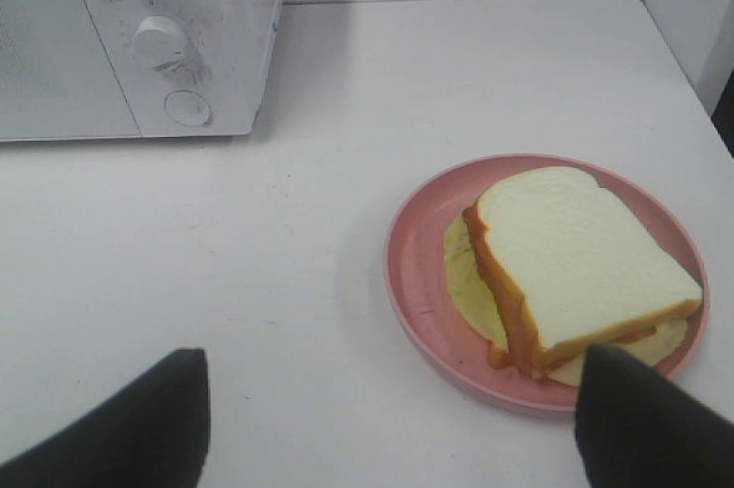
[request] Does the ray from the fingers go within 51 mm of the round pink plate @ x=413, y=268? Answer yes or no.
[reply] No
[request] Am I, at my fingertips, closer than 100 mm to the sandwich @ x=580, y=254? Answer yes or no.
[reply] No
